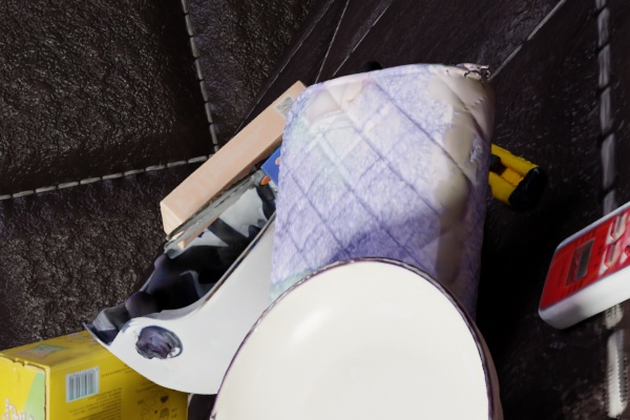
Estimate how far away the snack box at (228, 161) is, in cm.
81.0
